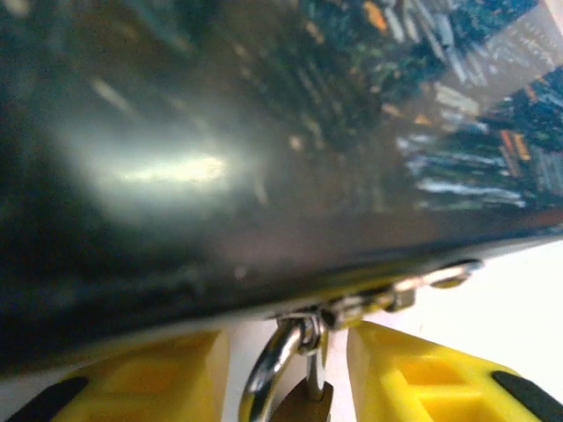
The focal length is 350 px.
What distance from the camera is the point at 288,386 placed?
0.111m

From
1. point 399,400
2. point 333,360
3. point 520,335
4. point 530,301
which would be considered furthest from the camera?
point 530,301

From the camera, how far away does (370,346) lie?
0.242 feet

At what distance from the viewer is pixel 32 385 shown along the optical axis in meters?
0.075

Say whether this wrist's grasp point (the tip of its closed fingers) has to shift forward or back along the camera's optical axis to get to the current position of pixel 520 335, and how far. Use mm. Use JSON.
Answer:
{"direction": "forward", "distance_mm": 117}

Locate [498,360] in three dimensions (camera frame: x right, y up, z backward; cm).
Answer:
(11.8, -8.2, -18.7)

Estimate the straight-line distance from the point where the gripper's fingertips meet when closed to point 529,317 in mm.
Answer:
211

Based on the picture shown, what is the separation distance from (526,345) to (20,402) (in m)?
0.251

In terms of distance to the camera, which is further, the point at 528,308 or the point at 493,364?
the point at 528,308

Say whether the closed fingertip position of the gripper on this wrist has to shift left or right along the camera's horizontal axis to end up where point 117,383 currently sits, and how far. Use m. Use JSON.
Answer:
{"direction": "left", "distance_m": 0.032}

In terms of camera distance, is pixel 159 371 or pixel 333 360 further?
pixel 333 360

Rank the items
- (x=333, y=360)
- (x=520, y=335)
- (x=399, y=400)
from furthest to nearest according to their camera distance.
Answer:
1. (x=520, y=335)
2. (x=333, y=360)
3. (x=399, y=400)

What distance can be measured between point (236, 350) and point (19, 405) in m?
0.052

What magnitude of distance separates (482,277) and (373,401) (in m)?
0.172

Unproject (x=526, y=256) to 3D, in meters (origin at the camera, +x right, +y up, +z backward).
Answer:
(0.183, -0.035, -0.256)

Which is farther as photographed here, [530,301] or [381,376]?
[530,301]

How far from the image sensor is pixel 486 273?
21.0 cm

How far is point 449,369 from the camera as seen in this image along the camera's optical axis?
6.7 centimetres

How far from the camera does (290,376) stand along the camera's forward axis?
0.371 feet

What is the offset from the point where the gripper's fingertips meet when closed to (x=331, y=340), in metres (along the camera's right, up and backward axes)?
(0.016, -0.013, -0.033)

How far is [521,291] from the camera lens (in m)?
0.231

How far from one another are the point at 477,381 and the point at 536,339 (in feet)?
0.699

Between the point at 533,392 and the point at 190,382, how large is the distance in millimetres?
59

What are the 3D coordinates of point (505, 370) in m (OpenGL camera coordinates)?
(0.042, -0.030, -0.064)

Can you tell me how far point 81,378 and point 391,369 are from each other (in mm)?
58

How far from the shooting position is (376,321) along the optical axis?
14.3cm

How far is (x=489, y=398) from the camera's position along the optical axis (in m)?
0.056
